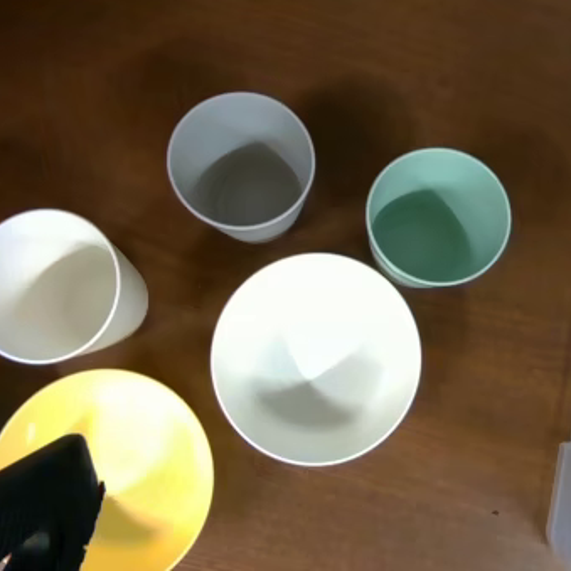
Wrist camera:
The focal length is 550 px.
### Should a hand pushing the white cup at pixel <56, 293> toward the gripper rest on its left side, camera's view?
Yes

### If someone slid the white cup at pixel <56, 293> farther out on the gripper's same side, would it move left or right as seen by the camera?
Left

